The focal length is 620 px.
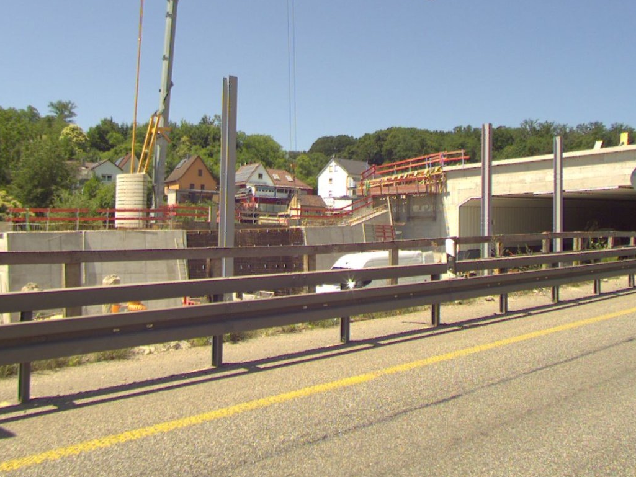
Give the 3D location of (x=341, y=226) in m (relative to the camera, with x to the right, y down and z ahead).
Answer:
(1.64, -0.87, 45.81)

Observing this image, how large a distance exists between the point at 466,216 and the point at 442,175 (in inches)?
141

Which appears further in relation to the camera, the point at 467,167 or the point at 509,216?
the point at 509,216

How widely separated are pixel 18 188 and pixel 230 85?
62.4 metres

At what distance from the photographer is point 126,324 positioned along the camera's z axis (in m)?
26.0

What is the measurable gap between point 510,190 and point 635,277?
1188 inches

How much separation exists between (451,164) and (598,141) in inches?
397

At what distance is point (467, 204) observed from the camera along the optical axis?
49.5 metres

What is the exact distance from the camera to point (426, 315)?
10.0m

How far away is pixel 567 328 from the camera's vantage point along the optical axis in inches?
356

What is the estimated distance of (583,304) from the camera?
11677mm

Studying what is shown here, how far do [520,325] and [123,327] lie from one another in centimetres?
2017

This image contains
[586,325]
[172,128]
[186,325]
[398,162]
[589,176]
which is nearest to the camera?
[586,325]

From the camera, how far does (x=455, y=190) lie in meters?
49.1

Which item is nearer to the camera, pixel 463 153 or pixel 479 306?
pixel 479 306

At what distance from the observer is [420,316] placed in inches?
389

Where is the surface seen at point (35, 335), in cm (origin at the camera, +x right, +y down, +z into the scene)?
(-885, 292, 1856)

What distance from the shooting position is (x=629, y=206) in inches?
2892

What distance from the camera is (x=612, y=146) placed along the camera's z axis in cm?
4110

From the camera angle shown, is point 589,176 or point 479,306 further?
point 589,176

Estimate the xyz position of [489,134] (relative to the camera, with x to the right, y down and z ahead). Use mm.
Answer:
(5199, -3067, 19429)

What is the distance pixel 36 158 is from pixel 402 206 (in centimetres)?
3928

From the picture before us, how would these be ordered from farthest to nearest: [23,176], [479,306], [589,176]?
[23,176]
[589,176]
[479,306]
